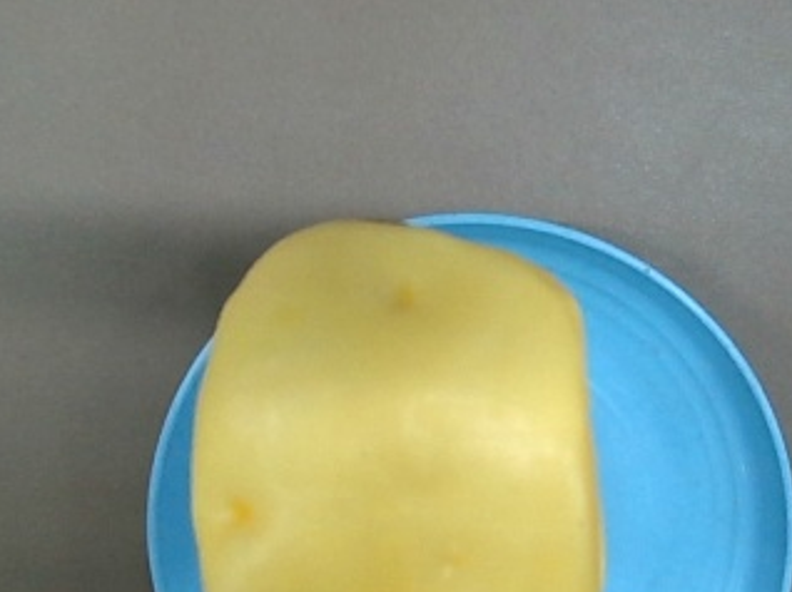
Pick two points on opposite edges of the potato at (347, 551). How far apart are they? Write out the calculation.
Real span ≈ 5.1 cm
Edges: (203, 564), (600, 531)
Span in the image = √((600 - 203)² + (564 - 531)²) = 398 px
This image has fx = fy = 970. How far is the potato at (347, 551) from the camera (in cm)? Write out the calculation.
Distance from the camera = focal length × real span / span in the image = 970 × 5.1 / 398 = 12.4 cm
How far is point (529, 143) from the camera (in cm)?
29.8
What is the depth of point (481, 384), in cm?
12.1
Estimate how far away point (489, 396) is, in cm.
12.1
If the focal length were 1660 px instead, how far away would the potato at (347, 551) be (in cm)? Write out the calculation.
Distance from the camera = focal length × real span / span in the image = 1660 × 5.1 / 398 = 21.3 cm
